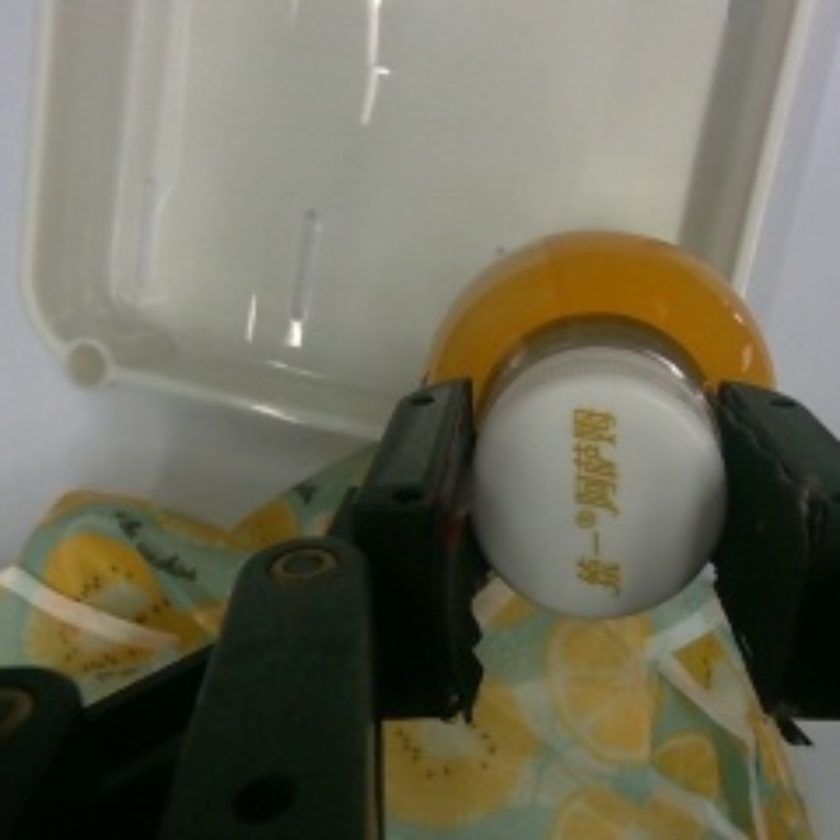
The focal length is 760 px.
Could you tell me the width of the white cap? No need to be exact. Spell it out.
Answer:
three centimetres
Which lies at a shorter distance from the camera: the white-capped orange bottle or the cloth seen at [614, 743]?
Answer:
the white-capped orange bottle
